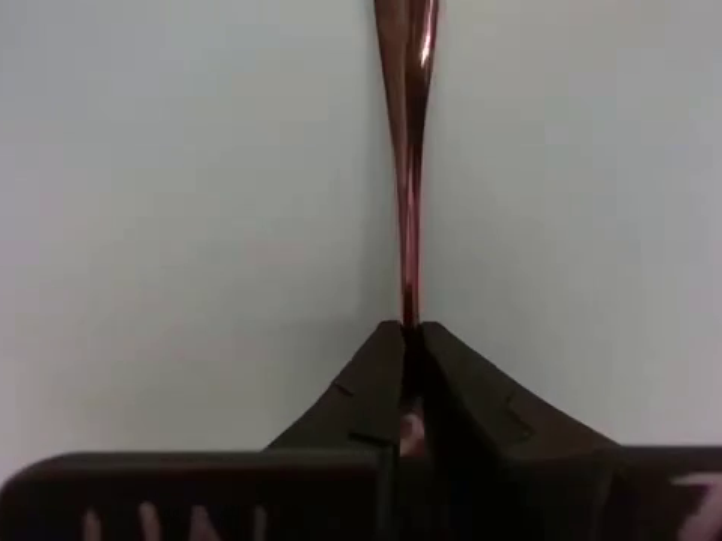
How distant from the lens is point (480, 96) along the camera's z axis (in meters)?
0.092

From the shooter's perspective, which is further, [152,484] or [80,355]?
[80,355]

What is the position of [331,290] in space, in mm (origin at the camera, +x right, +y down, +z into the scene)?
(-5, 4, 92)

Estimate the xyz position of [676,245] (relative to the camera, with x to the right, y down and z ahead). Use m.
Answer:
(0.059, -0.005, 0.091)

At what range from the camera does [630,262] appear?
9.1cm

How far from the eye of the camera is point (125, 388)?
9.2cm

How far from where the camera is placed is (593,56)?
9.2cm

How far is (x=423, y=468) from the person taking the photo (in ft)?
0.288

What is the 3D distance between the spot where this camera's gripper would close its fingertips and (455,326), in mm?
20

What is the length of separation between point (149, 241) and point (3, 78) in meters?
0.042

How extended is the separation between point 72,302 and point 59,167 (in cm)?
2.6

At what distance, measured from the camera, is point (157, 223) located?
92 millimetres

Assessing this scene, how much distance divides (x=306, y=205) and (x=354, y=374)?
33 mm

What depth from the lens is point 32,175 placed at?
0.306 ft

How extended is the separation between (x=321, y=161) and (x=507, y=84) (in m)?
0.038

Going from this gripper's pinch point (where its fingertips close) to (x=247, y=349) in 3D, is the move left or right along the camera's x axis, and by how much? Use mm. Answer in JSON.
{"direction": "left", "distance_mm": 34}

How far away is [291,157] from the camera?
0.303ft

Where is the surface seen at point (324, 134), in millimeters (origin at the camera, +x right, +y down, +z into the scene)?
(-7, -26, 92)

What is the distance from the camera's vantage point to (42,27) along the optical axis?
94mm

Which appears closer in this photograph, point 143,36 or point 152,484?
point 152,484

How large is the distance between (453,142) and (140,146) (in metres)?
0.059

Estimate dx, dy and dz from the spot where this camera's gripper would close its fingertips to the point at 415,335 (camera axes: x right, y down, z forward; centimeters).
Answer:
(-0.3, -0.6, -1.7)

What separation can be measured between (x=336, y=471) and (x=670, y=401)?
0.081 meters
